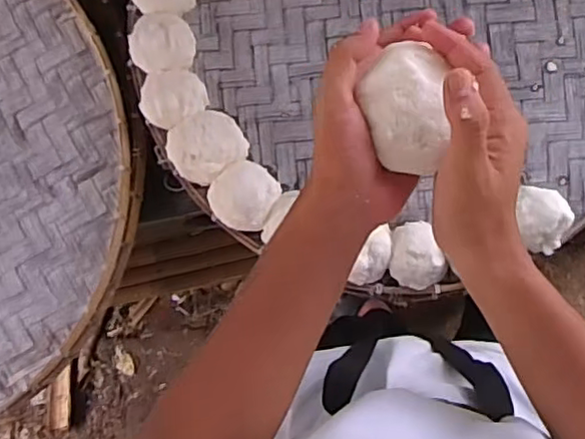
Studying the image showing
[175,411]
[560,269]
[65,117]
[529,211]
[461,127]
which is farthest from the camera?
[560,269]

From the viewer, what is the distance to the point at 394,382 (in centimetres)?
53.5

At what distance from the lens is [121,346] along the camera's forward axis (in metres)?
1.456

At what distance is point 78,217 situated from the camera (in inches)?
32.65

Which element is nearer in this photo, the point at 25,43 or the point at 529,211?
the point at 529,211

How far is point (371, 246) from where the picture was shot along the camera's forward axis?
2.506 feet

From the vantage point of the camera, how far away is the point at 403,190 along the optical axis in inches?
16.77

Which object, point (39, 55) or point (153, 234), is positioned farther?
point (153, 234)

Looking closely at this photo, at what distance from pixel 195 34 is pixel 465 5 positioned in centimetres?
36.1

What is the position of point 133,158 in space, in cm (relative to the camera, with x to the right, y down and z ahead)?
(-20.6, -8.0, 82.7)

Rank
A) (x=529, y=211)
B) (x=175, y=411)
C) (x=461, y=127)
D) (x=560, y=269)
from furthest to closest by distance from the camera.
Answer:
(x=560, y=269) → (x=529, y=211) → (x=175, y=411) → (x=461, y=127)

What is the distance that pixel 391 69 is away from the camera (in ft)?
1.265

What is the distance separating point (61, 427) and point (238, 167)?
3.131 ft

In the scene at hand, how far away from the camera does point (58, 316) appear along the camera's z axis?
0.827 metres

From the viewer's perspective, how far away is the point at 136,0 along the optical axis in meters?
0.827

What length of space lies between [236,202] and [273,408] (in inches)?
14.20

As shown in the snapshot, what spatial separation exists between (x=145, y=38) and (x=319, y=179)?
0.495 metres

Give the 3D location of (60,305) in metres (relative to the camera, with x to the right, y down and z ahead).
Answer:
(-0.296, 0.109, 0.825)

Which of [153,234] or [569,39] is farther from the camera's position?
[153,234]

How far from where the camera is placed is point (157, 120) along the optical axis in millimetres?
796

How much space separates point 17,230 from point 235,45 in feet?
1.235

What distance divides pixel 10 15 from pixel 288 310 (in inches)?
26.96

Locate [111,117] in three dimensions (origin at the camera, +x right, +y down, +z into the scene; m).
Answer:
(-0.236, -0.134, 0.832)
